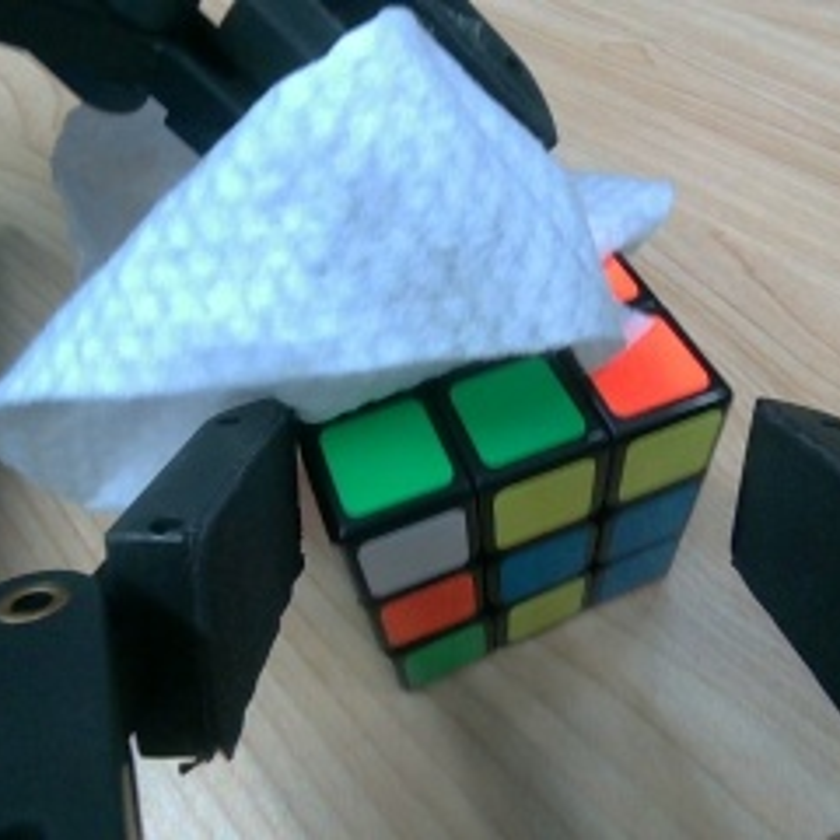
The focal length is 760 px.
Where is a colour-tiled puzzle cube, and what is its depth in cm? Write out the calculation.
Pixel: (502, 481)
Edges: (355, 576), (714, 373)
Apparent size = sqrt((714 - 355)^2 + (576 - 373)^2) = 412 px
Real size ≈ 4.8 cm
Depth = focal length * real size / apparent size = 760 * 4.8 / 412 = 8.9 cm
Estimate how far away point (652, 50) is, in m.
0.26
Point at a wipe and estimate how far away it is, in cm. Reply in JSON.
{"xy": [369, 250], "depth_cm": 8.5}
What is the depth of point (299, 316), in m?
0.09
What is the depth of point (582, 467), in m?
0.09
